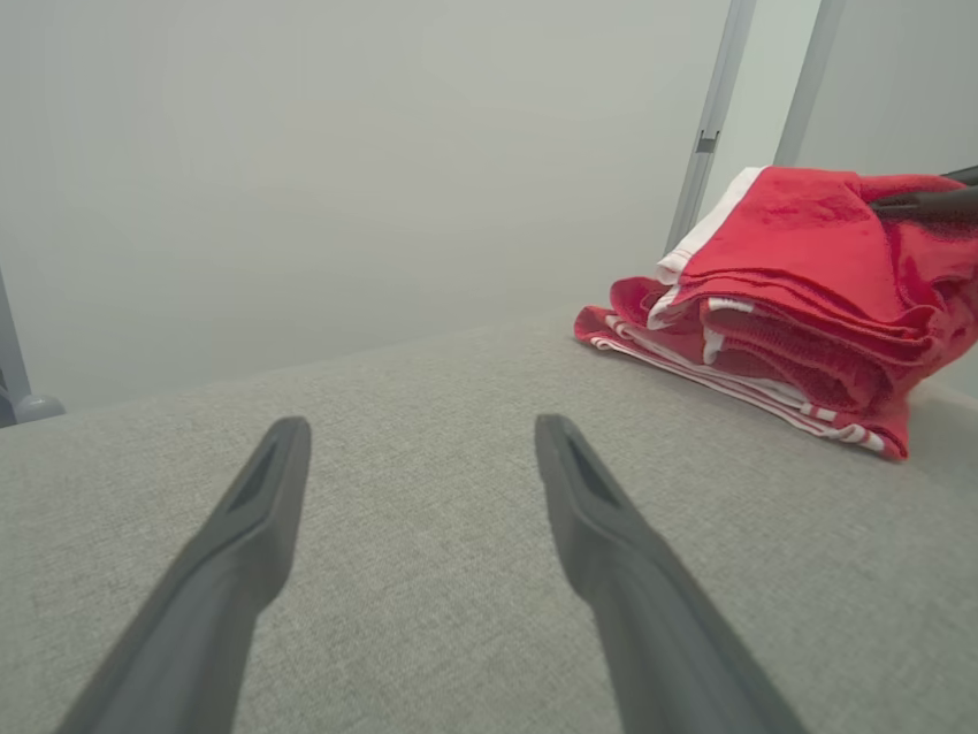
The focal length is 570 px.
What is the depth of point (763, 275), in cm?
30.4
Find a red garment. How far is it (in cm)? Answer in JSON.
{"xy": [814, 305], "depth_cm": 28.5}
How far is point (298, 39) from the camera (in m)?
0.53
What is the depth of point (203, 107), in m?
0.51
